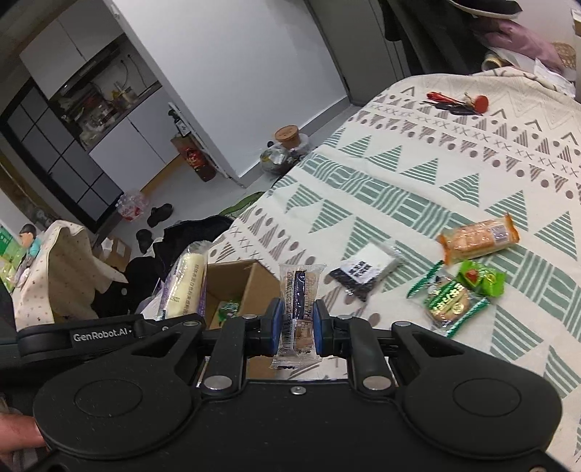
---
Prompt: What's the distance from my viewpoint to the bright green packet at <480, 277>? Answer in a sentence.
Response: Looking through the camera, the bright green packet at <480, 277> is about 23.9 cm away.

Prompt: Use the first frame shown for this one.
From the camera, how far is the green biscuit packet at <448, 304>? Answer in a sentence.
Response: The green biscuit packet at <448, 304> appears at a camera distance of 25.1 cm.

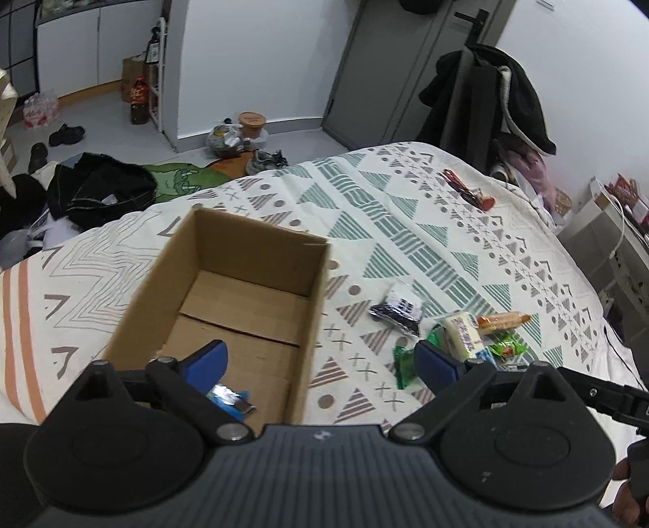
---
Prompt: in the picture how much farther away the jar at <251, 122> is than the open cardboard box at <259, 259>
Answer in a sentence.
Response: The range offset of the jar at <251, 122> beyond the open cardboard box at <259, 259> is 91.9 cm.

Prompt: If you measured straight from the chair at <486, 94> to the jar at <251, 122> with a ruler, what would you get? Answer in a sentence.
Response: The Euclidean distance from the chair at <486, 94> to the jar at <251, 122> measures 100.8 cm.

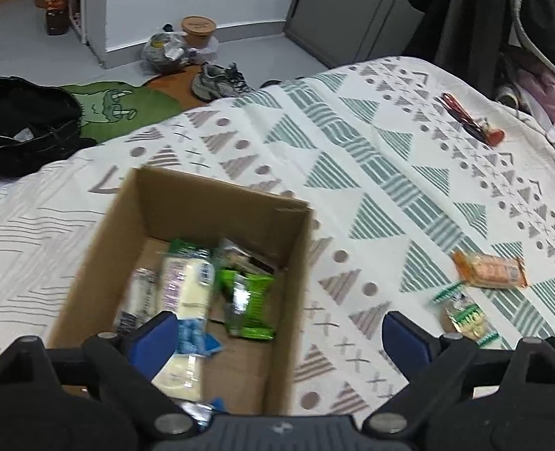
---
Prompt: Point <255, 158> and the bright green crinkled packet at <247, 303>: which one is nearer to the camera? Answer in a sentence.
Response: From the camera's viewpoint, the closer of point <255, 158> and the bright green crinkled packet at <247, 303> is the bright green crinkled packet at <247, 303>.

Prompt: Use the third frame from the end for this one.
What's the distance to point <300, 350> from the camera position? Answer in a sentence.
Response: In camera coordinates, point <300, 350> has a depth of 12.5 cm.

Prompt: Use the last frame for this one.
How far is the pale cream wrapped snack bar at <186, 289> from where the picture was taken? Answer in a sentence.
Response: The pale cream wrapped snack bar at <186, 289> is at a depth of 26.6 cm.

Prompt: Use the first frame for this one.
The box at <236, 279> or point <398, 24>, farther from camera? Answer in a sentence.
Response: Between the box at <236, 279> and point <398, 24>, the object deeper in the scene is point <398, 24>.

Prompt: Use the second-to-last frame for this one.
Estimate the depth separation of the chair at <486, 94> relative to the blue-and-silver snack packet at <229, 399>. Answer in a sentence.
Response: How much farther the chair at <486, 94> is than the blue-and-silver snack packet at <229, 399> from the camera: 42.2 cm.

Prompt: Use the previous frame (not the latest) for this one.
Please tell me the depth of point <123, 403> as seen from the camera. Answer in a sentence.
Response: Along the camera's viewing axis, point <123, 403> is 6.0 cm out.

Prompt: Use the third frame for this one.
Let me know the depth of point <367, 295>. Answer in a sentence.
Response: The camera sees point <367, 295> at a depth of 35.5 cm.

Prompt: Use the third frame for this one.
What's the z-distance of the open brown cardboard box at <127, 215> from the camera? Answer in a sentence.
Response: From where the picture was taken, the open brown cardboard box at <127, 215> is about 28.5 cm away.

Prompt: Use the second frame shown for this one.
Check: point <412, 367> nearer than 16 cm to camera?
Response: No.

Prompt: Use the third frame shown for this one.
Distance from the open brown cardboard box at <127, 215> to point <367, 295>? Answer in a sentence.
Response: Taking depth into account, point <367, 295> and the open brown cardboard box at <127, 215> are 23.7 cm apart.

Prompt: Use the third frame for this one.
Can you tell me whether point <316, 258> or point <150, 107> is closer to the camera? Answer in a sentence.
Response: Between point <316, 258> and point <150, 107>, the one closer to the camera is point <316, 258>.

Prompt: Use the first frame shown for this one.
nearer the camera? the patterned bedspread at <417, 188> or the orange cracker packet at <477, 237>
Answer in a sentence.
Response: For the patterned bedspread at <417, 188> versus the orange cracker packet at <477, 237>, closer to the camera is the orange cracker packet.

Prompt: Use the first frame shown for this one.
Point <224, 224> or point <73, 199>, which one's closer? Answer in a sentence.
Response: Of point <224, 224> and point <73, 199>, the one nearer the lens is point <224, 224>.

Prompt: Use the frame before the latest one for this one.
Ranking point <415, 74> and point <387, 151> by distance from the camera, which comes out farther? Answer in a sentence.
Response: As for point <415, 74> and point <387, 151>, the farther away is point <415, 74>.

